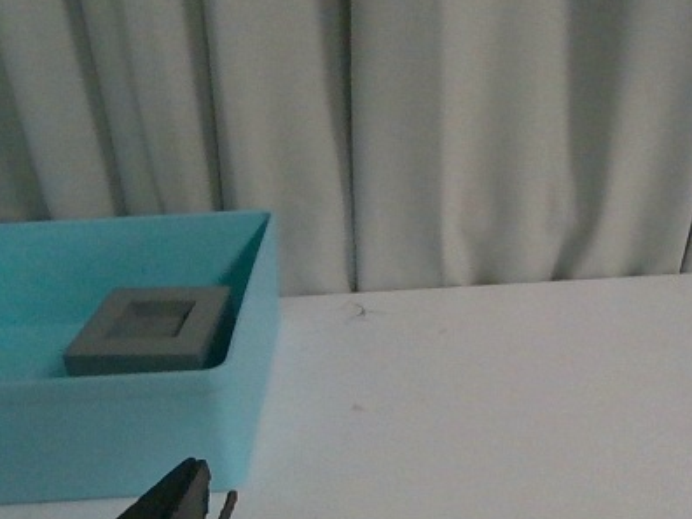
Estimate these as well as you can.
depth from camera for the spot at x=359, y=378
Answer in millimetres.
About 555 mm
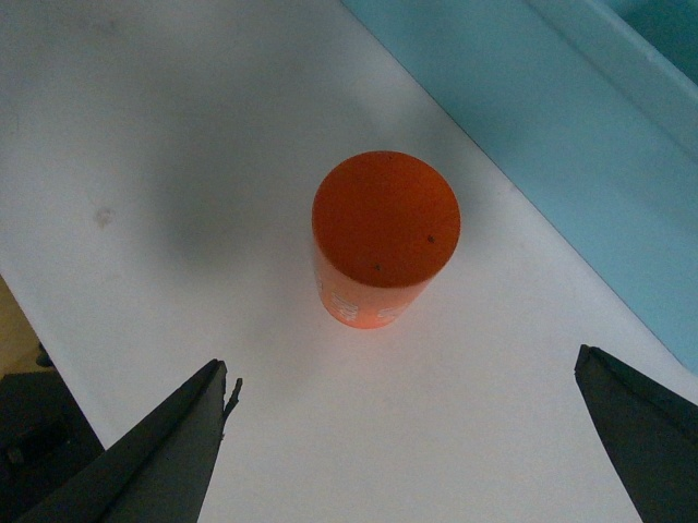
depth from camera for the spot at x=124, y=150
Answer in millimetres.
About 216 mm
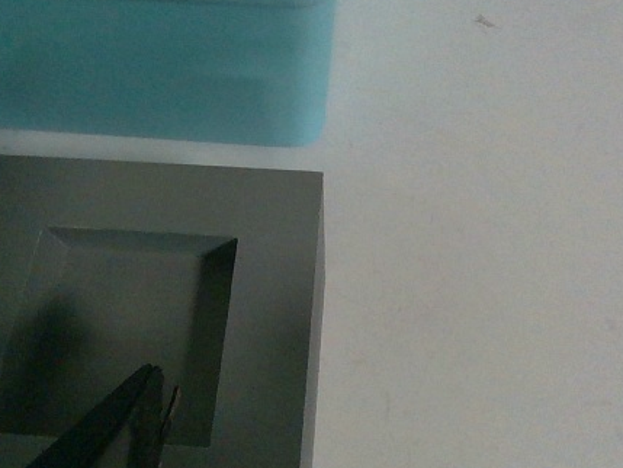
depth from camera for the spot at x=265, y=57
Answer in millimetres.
About 188 mm
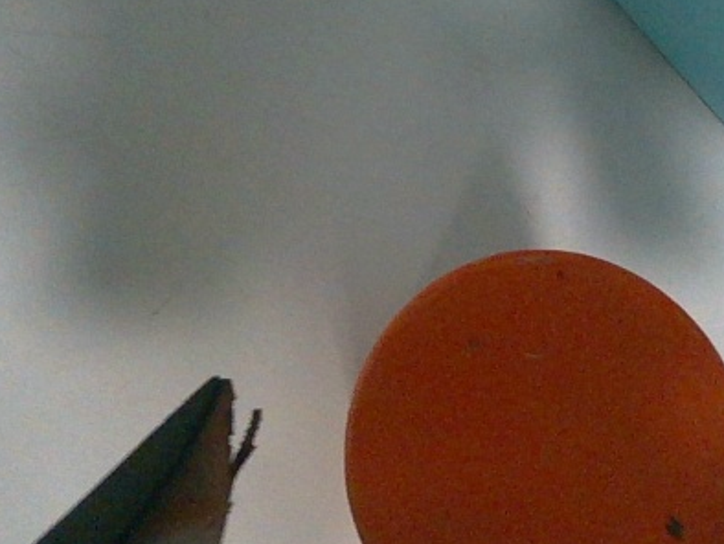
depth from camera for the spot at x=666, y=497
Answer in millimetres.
About 80 mm
